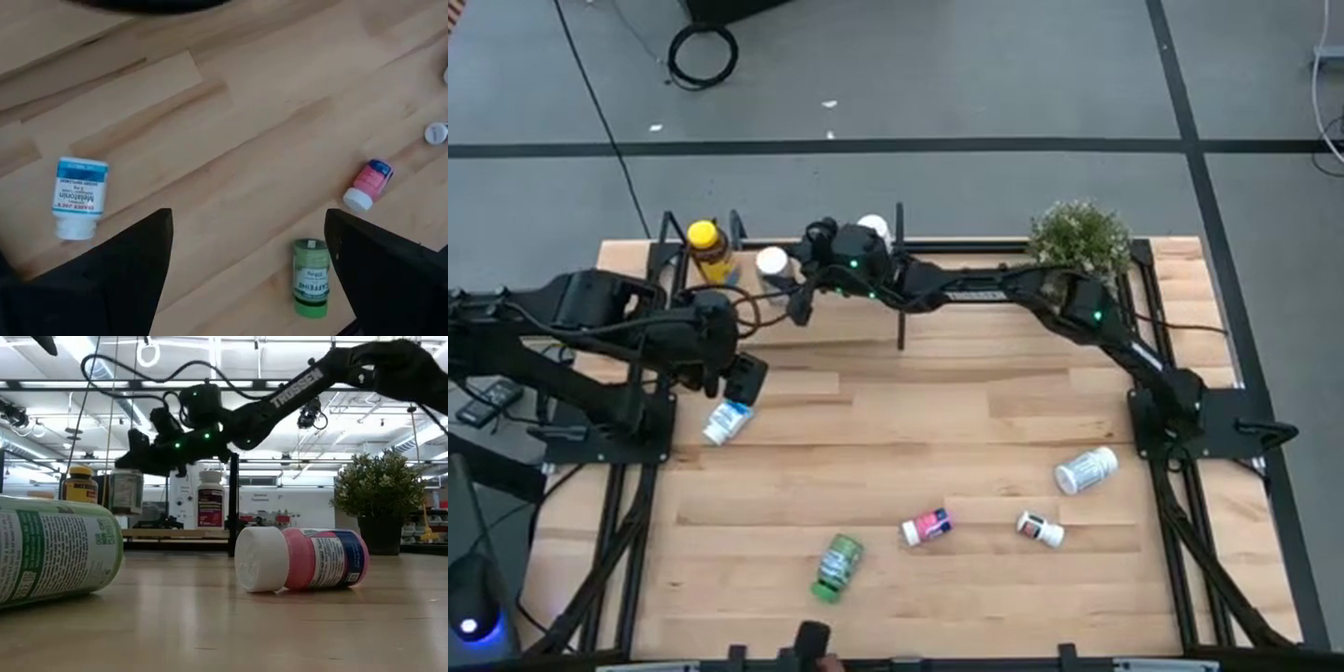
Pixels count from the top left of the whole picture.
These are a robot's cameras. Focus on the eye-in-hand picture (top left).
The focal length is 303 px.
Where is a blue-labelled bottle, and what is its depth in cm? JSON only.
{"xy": [81, 195], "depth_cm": 30.8}
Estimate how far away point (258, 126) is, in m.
0.406
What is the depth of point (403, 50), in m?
0.474
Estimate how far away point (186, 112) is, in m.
0.375
